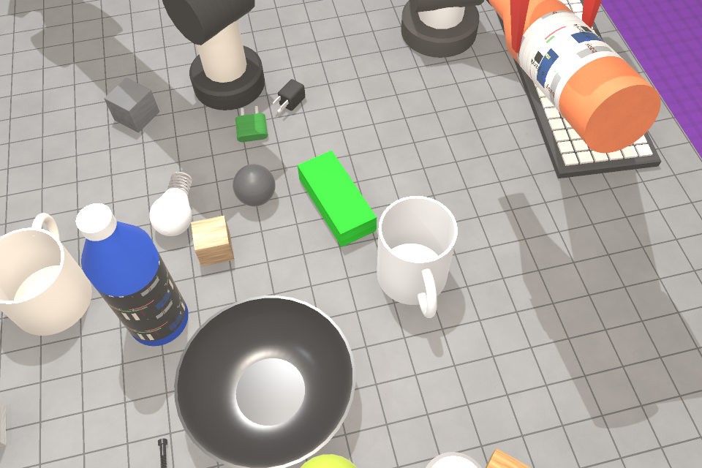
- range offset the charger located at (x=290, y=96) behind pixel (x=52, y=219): 0.123m.
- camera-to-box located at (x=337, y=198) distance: 0.776m.
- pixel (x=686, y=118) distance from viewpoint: 1.803m.
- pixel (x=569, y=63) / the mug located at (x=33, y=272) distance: 0.617m.
